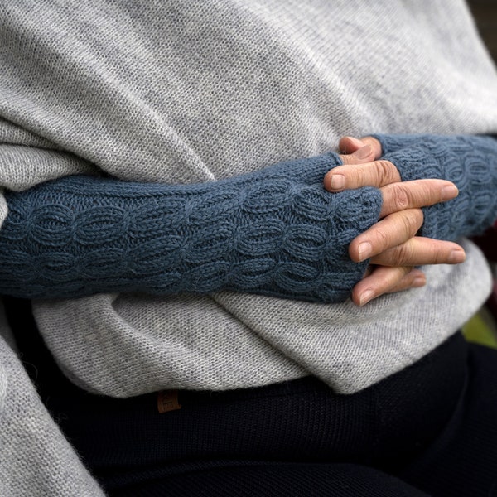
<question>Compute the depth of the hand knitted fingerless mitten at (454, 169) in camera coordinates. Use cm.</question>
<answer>58.2 cm</answer>
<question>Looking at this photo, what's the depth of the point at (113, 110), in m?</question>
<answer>0.518 m</answer>
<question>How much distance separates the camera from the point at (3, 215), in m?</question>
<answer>0.504 m</answer>
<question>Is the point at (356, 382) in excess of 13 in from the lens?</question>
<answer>yes</answer>
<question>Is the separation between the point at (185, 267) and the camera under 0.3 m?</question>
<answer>no</answer>
